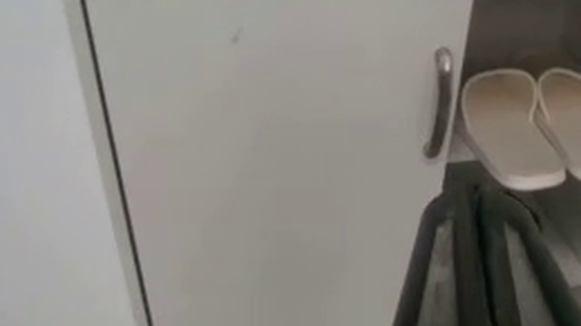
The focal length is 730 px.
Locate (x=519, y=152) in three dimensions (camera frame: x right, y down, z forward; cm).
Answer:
(18.9, -0.9, 59.0)

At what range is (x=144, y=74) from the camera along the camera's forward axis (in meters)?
0.443

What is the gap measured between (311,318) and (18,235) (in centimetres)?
39.3

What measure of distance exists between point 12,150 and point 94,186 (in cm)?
8.4

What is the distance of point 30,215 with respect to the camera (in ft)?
2.718

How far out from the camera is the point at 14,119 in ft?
2.500

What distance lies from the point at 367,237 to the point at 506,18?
0.346m

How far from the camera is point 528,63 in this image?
757 millimetres

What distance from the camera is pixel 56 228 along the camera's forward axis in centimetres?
84.4

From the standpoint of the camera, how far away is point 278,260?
0.549 metres

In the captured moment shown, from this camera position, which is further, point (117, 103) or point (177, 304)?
point (177, 304)

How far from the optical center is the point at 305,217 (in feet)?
1.744

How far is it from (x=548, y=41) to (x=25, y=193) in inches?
22.77

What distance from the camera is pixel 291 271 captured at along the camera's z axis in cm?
56.2

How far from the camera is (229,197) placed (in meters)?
0.506

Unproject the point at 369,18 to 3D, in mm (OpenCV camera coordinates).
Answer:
(48, -85, 448)

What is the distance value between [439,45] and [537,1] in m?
0.358

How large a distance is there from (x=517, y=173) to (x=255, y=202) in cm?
20.6

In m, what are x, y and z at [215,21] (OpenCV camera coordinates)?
(-0.040, -0.078, 0.433)
